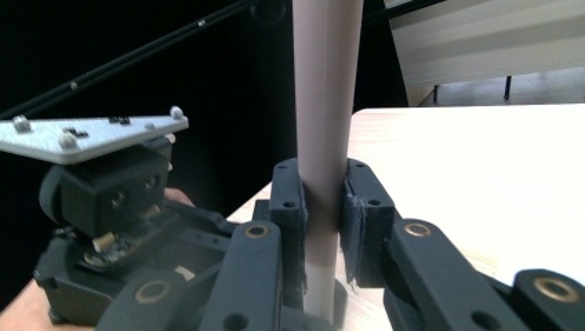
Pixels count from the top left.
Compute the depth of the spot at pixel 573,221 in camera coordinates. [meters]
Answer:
It's roughly 0.263 meters from the lens.
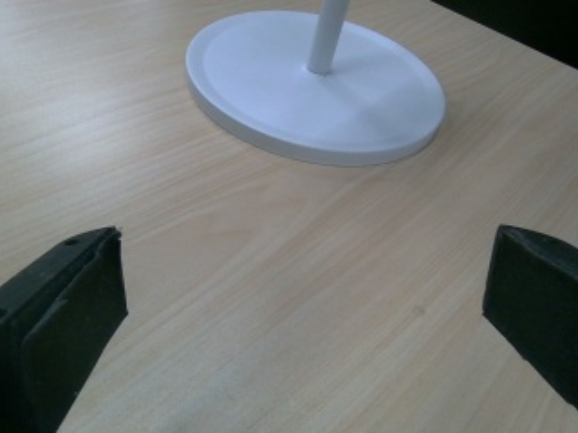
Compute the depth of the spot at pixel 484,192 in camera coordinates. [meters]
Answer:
It's roughly 0.270 meters from the lens.
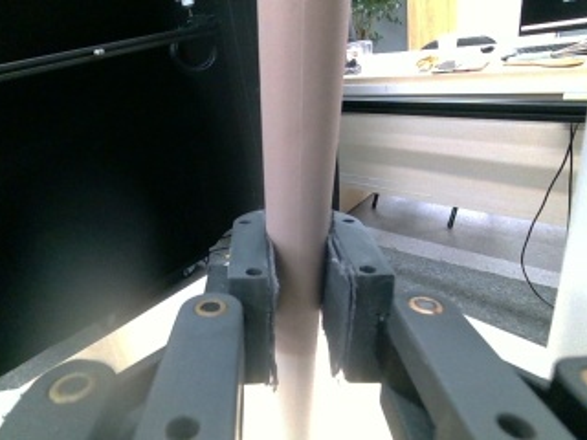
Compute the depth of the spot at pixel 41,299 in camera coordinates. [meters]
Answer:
It's roughly 1.276 meters from the lens.
